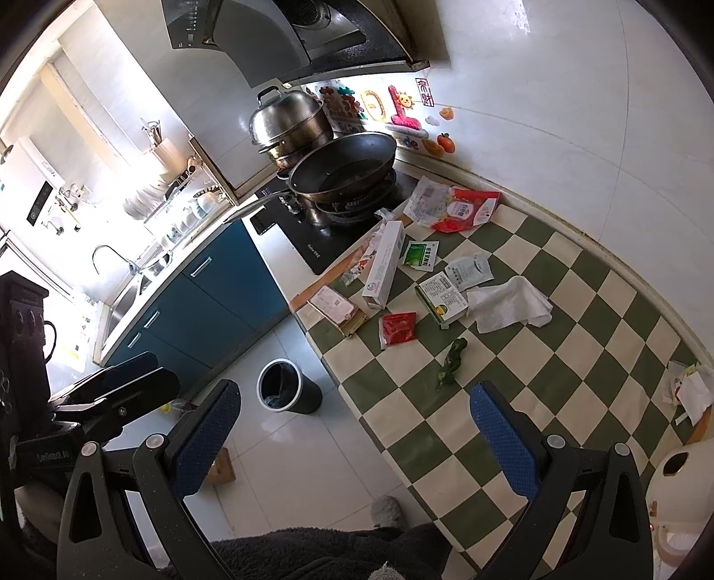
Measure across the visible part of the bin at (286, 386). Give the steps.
Real size ≈ 30.5 cm
Edge pixels: (262, 368), (309, 413)
Apparent size = √((309 - 262)² + (413 - 368)²) = 65 px
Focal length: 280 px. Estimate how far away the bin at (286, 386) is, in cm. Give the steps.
Depth = focal length × real size / apparent size = 280 × 30.5 / 65 = 131.4 cm
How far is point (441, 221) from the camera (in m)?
0.636
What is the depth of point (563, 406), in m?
0.339
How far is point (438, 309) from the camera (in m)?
0.506
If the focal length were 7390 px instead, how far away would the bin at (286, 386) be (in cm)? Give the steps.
Depth = focal length × real size / apparent size = 7390 × 30.5 / 65 = 3467.6 cm
